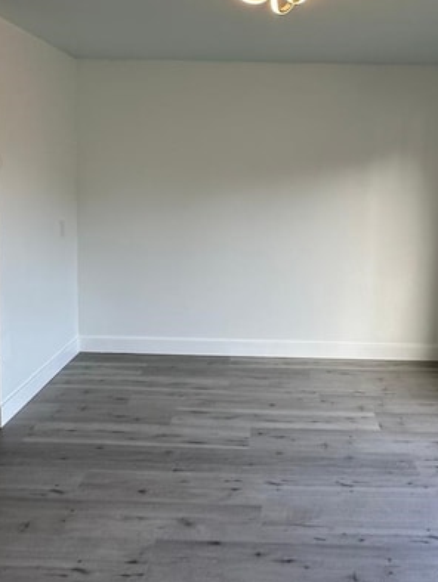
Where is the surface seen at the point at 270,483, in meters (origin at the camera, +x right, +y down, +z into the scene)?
(0.27, 0.94, 3.01)

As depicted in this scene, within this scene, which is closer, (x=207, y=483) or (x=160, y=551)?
(x=160, y=551)

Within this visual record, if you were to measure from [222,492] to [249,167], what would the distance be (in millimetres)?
2513

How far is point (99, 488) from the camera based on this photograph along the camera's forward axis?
9.90ft

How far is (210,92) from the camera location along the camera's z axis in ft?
14.4

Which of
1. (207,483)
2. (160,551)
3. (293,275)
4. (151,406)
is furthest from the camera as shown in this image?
(293,275)

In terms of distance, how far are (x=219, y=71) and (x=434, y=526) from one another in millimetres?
3413

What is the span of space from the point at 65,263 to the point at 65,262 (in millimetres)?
12

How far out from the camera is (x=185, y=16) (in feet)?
9.78

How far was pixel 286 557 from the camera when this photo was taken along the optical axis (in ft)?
8.14

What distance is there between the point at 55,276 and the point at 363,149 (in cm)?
258

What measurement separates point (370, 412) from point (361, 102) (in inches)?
92.6

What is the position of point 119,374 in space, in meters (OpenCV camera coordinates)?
(-0.73, 0.58, 4.48)

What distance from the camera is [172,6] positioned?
9.14 feet

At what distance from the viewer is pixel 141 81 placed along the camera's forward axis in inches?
175

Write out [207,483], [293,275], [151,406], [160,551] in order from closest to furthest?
[160,551] → [207,483] → [151,406] → [293,275]

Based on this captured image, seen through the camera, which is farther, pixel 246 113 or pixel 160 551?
pixel 246 113

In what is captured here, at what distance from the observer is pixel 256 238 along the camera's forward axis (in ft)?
15.1

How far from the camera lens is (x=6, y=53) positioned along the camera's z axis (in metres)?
3.38

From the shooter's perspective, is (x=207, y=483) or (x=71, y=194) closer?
(x=207, y=483)

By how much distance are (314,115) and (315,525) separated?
2.97 m

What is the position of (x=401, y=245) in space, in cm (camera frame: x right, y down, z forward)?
(149, -38, 452)

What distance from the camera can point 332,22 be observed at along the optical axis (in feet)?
9.87
